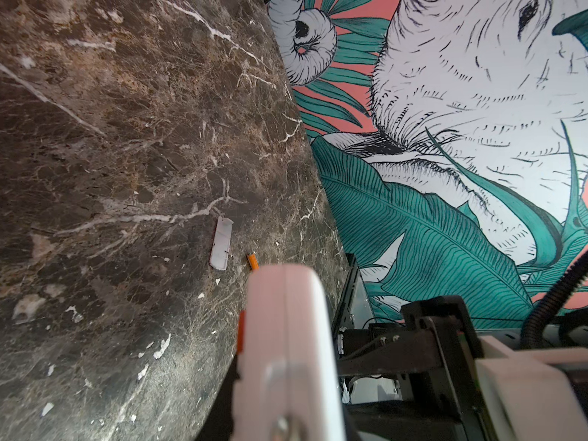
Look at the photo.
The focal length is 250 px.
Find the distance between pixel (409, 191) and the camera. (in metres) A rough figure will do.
Roughly 0.70 metres from the viewpoint.
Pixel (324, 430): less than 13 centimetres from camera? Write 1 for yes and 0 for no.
1
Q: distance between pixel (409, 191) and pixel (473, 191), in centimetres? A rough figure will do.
They're about 14 centimetres apart.
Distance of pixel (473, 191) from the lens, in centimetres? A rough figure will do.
Roughly 65 centimetres.
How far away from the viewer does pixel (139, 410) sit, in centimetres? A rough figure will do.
Estimated at 19 centimetres.
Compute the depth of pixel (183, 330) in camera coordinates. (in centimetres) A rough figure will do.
The camera is 24 centimetres from pixel (183, 330).
